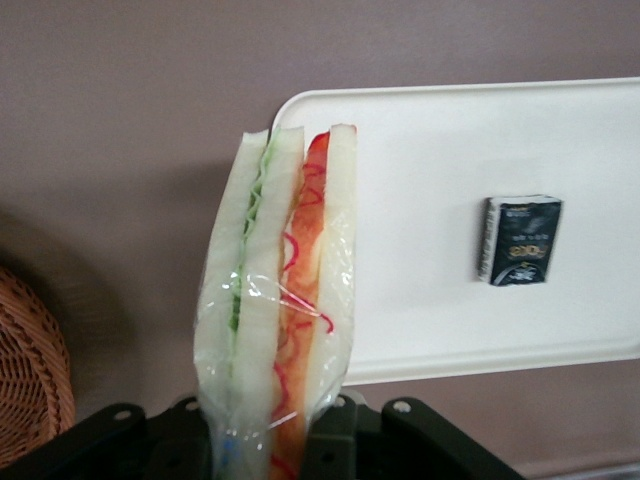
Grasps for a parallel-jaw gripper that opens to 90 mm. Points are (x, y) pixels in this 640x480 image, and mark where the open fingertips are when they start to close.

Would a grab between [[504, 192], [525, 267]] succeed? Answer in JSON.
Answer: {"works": false, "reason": "finger_hits_object"}

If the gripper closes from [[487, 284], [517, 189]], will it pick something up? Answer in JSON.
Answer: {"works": true}

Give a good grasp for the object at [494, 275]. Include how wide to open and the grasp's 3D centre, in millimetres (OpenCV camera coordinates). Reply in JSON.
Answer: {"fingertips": [[466, 241], [557, 243]], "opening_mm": 87, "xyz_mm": [170, -2, 345]}

